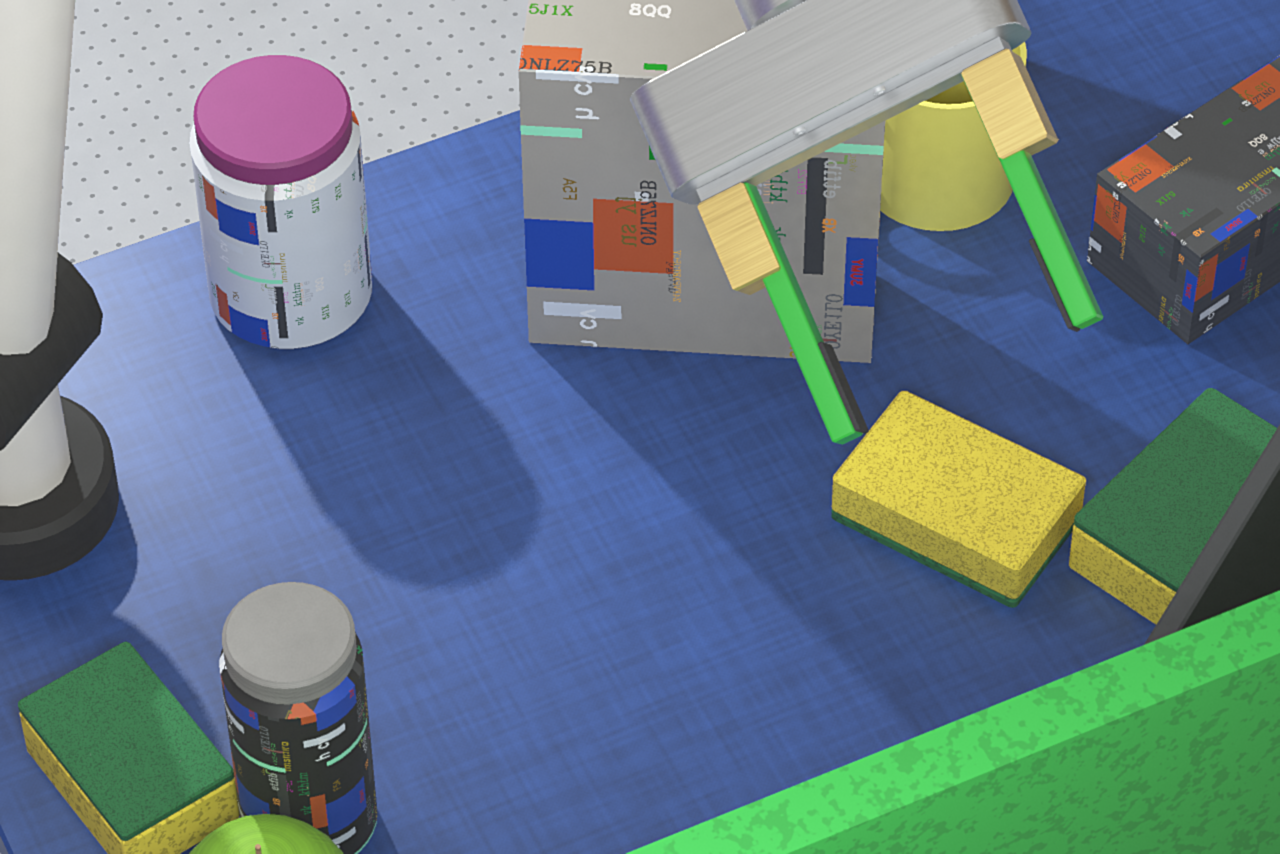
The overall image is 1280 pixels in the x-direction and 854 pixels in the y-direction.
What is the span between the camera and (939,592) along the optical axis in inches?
77.37

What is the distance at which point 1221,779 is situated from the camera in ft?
4.24

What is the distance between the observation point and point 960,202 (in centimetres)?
209.5

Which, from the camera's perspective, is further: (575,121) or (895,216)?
(895,216)

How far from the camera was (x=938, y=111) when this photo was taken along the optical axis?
80.45 inches

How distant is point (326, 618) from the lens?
178.0 cm

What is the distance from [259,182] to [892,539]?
33.9 centimetres

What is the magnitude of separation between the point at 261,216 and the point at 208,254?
62 millimetres

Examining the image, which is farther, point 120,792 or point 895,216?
point 895,216

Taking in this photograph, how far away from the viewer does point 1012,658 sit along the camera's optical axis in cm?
194.1

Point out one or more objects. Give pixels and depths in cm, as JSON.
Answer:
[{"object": "jar", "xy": [299, 711], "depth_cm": 177.1}]

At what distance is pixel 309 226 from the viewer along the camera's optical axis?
1991 mm

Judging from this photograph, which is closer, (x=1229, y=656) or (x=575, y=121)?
(x=1229, y=656)

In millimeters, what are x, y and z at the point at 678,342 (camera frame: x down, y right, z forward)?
(-41, 19, 2053)

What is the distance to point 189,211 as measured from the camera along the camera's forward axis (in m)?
3.05

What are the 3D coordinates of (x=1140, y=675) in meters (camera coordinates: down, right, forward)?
(0.073, 0.148, 1.247)

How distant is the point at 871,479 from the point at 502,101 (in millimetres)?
1200

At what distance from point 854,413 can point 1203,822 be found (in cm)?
31.3
